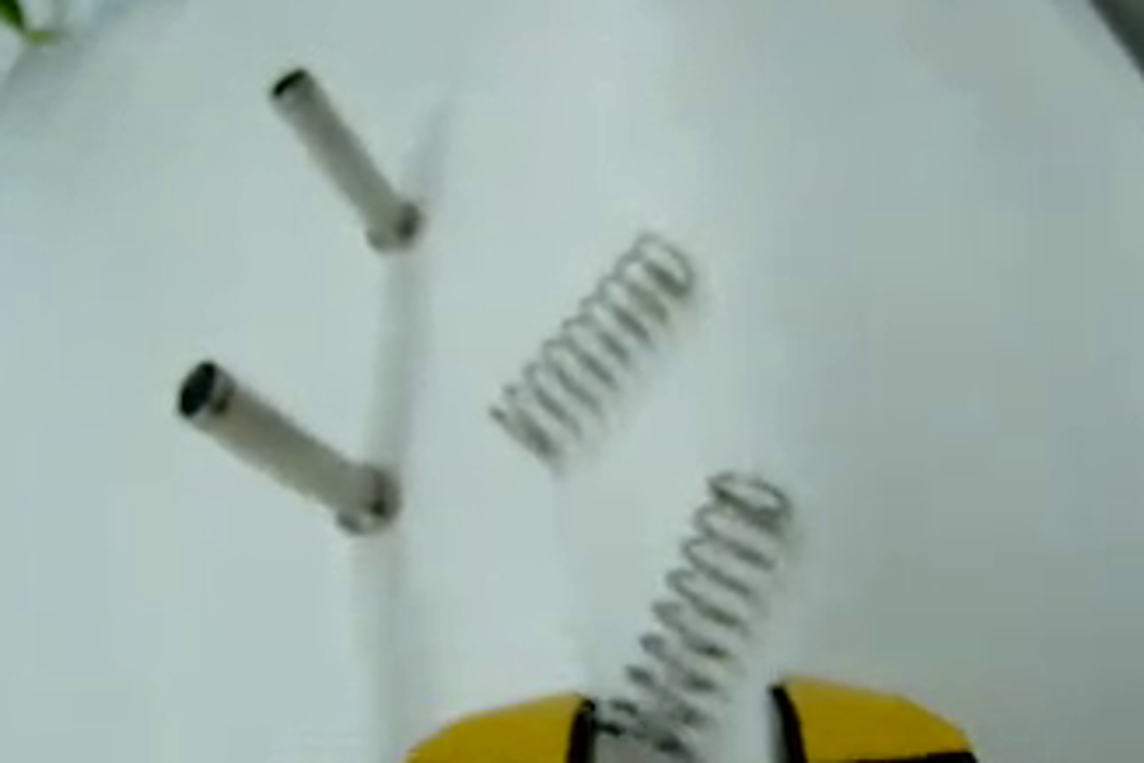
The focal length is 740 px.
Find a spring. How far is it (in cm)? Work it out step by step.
Location: (596, 351)
Edges: (519, 443), (683, 252)
Size in the image = sqrt((683 - 519)^2 + (443 - 252)^2) = 252 px
Actual size: about 5.7 cm
Distance from the camera = focal length * actual size / size in the image = 740 * 5.7 / 252 = 16.7 cm
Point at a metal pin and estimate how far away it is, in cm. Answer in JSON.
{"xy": [222, 411], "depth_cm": 10.7}
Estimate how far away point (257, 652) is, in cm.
14.1
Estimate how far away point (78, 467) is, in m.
0.180
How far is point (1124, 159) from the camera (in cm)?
15.8
